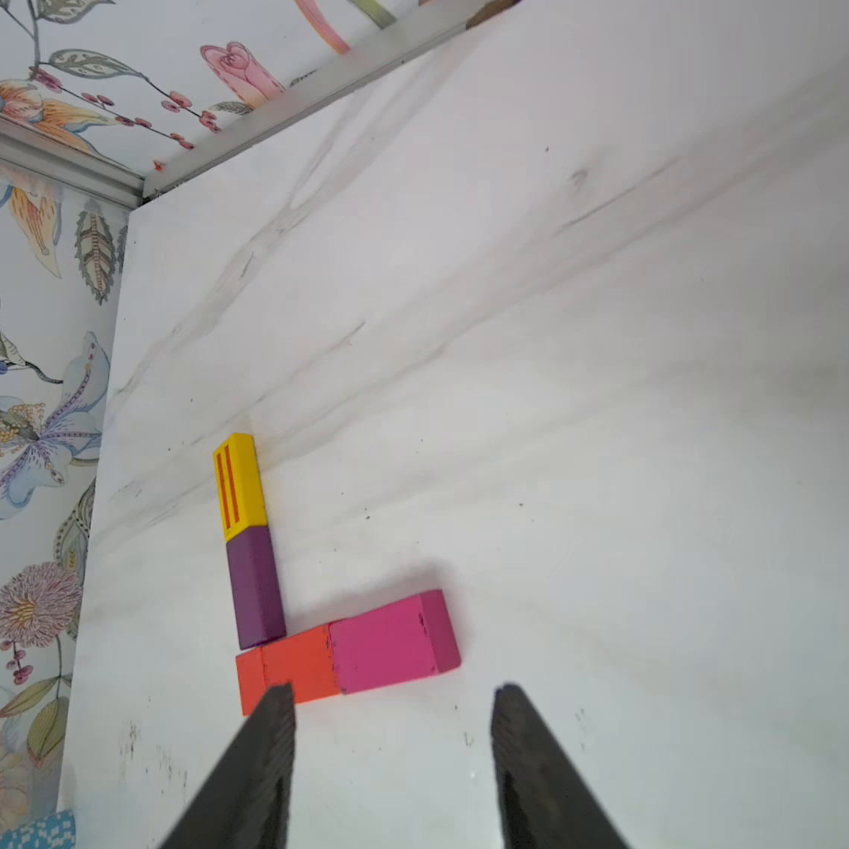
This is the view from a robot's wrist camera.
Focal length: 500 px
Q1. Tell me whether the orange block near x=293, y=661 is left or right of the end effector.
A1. left

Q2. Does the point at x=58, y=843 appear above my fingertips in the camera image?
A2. no

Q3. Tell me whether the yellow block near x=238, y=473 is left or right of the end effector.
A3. left

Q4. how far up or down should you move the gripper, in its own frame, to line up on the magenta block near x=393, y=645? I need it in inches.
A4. 3.0 in down

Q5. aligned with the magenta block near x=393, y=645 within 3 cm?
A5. no

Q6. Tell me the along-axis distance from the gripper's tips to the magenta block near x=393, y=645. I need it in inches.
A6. 3.3 in

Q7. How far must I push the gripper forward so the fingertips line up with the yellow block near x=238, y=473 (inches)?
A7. 7.8 in

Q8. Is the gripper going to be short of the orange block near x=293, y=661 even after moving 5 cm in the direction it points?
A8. yes

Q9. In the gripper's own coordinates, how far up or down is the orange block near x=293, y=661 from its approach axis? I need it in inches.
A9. 4.6 in down

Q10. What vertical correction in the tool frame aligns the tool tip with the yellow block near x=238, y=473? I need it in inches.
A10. 2.7 in down

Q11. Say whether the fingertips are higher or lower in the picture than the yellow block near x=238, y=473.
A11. lower

